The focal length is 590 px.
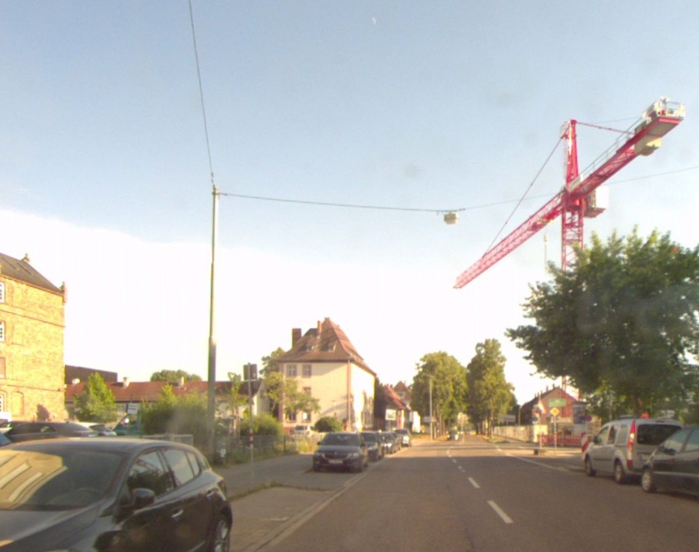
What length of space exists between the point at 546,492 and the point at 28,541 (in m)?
13.5

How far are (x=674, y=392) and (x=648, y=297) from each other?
14.2 feet

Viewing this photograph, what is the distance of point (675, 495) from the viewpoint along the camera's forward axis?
10638 mm

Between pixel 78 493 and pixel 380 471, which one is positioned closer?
pixel 78 493

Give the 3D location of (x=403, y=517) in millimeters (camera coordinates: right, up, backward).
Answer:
(998, -4377, -10222)

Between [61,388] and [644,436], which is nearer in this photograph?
[644,436]

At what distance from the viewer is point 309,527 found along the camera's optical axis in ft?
31.3

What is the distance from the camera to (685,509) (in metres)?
11.3

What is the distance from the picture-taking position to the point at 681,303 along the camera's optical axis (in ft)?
83.2

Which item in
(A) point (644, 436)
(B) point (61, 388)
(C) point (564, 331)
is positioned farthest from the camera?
(B) point (61, 388)

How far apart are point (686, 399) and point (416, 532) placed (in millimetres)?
21356

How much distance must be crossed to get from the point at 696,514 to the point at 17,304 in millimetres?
71519

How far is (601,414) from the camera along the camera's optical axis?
5187cm

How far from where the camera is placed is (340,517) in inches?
413

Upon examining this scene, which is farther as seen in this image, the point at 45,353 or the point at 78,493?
the point at 45,353

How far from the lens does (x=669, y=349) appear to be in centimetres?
2507

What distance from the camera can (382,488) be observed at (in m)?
15.5

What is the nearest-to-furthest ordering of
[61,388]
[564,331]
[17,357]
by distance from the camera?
[564,331]
[17,357]
[61,388]

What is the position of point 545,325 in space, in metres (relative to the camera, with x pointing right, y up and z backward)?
(9.52, -2.22, -27.90)

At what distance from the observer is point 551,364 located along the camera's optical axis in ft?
87.0

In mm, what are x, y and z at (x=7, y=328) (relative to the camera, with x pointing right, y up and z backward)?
(-34850, -6033, -67022)

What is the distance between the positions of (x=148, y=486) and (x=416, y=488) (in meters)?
11.3

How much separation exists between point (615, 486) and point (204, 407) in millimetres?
17820
